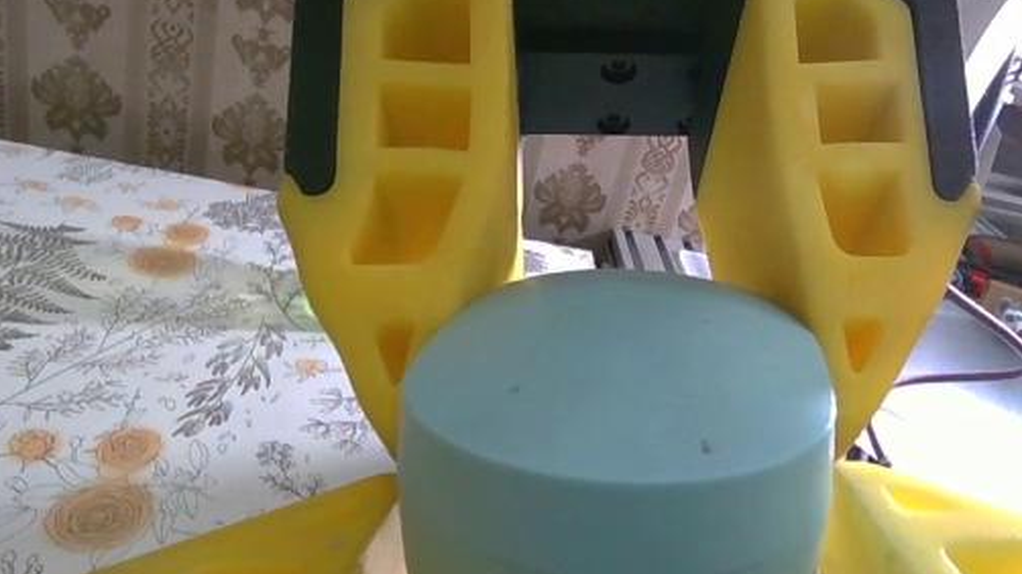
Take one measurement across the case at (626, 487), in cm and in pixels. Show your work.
Real size: about 3.6 cm
Opposite edges: (402, 487), (829, 487)
Size in pixels = 829 - 402 = 427 px
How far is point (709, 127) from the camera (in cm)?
13.7
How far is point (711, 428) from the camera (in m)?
0.062
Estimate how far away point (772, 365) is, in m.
0.075
